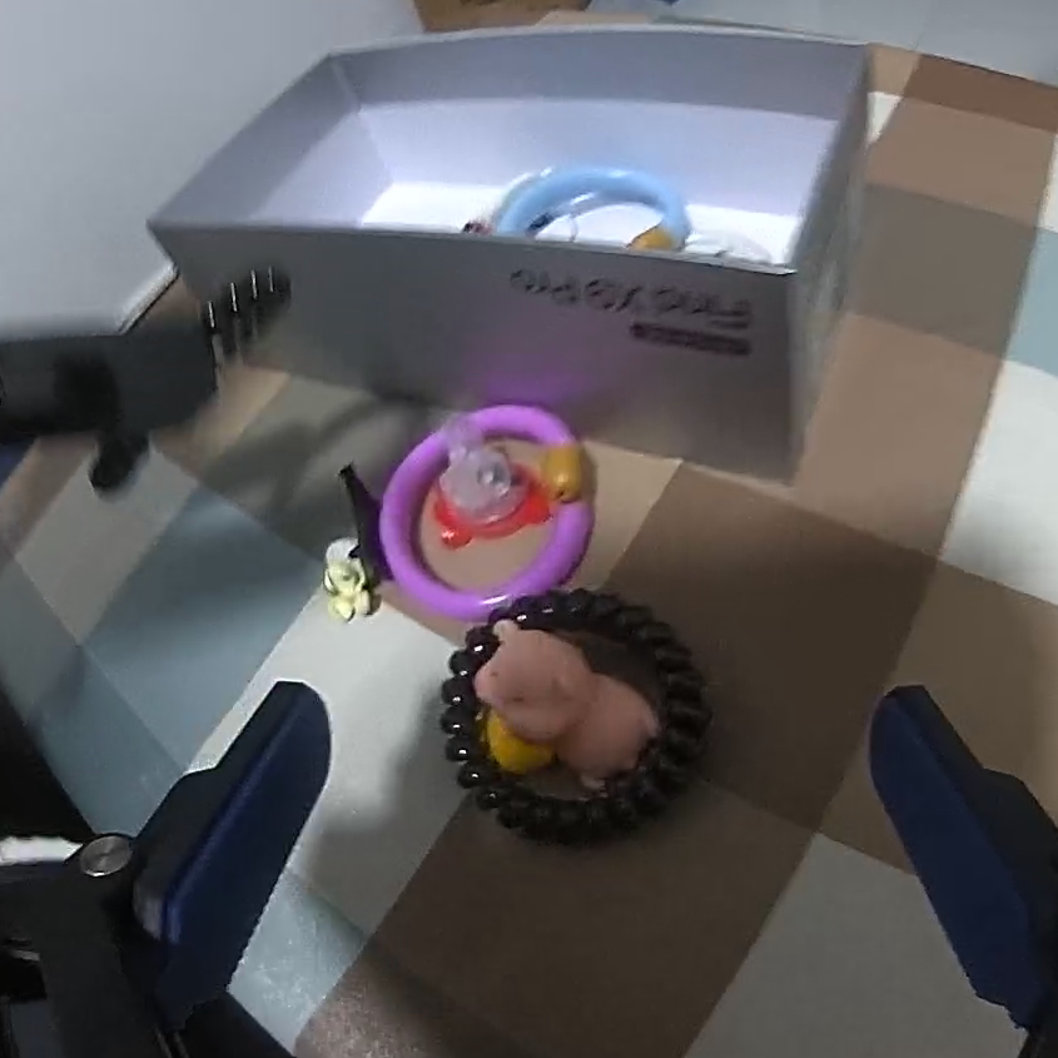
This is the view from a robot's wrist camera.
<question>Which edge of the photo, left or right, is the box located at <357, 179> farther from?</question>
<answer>Right</answer>
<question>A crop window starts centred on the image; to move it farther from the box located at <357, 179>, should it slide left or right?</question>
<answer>Right</answer>
